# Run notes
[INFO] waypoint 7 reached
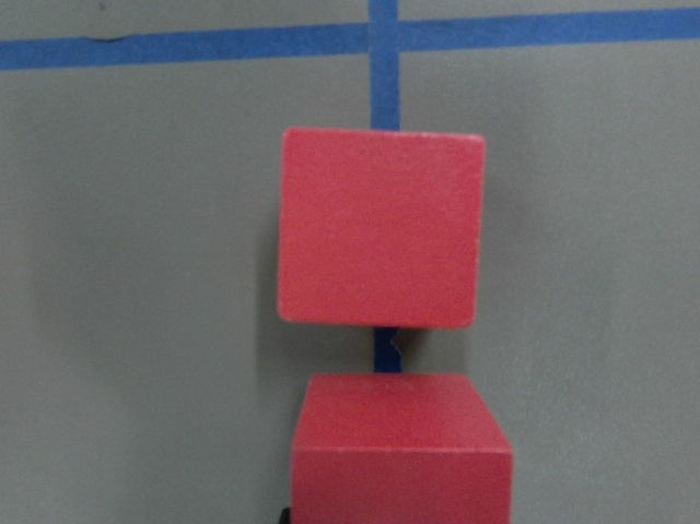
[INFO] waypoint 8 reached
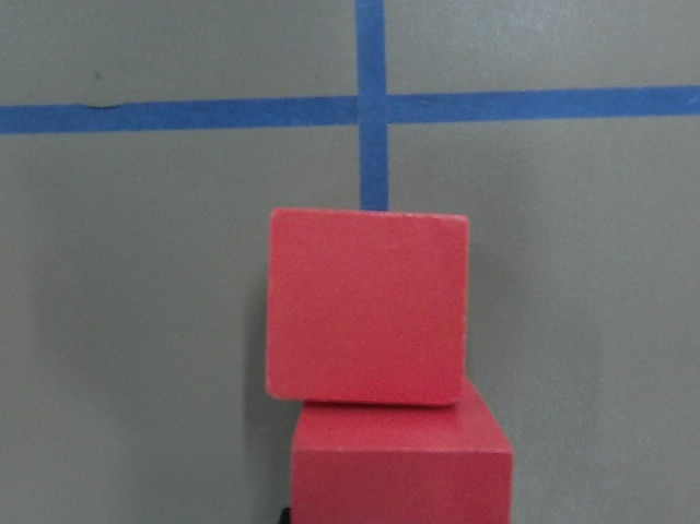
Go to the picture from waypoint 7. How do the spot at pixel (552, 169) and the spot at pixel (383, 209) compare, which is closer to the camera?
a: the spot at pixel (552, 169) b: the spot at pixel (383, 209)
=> b
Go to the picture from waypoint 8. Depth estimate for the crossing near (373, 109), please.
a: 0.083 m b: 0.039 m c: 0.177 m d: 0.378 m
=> c
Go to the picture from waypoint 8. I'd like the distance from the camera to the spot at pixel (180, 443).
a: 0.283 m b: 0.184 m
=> b
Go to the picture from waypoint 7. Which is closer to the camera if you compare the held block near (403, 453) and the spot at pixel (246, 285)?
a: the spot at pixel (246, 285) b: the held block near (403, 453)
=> b
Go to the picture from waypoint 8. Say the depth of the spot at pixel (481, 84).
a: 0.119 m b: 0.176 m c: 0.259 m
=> b
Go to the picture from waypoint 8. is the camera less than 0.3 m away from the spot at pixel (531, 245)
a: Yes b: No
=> a
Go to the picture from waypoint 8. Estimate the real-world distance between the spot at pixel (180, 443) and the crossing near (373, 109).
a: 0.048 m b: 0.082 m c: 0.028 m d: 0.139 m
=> d
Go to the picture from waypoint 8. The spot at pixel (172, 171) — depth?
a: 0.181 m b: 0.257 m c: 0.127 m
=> a
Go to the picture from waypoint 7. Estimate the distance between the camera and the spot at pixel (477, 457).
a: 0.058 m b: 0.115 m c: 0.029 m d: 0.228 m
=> b
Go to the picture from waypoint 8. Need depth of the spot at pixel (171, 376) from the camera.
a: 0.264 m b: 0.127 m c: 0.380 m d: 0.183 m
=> d
